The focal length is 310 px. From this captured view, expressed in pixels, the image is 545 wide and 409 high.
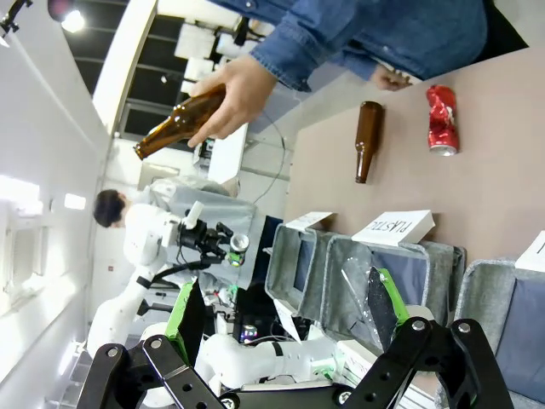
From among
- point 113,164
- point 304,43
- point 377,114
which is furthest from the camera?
point 113,164

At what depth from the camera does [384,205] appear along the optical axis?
0.60 meters

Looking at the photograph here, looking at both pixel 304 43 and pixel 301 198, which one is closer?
pixel 304 43

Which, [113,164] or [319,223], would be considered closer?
[319,223]

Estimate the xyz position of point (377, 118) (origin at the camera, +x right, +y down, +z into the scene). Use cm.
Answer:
(24.3, -20.5, 62.5)

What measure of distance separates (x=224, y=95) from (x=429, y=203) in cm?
38.1

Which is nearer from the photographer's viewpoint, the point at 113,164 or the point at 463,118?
the point at 463,118

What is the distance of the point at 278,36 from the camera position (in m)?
0.38

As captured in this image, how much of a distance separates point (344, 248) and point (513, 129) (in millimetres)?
399

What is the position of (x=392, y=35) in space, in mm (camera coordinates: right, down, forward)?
(216, -303, 442)

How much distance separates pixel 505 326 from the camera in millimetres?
308

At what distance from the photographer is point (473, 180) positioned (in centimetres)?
40.2

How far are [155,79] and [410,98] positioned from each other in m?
4.37

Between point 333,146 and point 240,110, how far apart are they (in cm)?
46.3

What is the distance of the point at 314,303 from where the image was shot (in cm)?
65.2

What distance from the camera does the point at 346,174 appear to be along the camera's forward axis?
29.39 inches

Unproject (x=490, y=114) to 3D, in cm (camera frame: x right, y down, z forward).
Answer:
(34.7, -15.2, 37.6)

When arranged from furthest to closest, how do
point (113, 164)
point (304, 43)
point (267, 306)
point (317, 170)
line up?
1. point (113, 164)
2. point (267, 306)
3. point (317, 170)
4. point (304, 43)

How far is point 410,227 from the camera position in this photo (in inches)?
17.26

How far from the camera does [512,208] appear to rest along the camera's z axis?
0.33 m

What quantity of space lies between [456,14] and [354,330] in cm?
62.2

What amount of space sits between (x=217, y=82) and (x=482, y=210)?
1.413ft

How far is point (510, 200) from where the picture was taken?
33.5cm
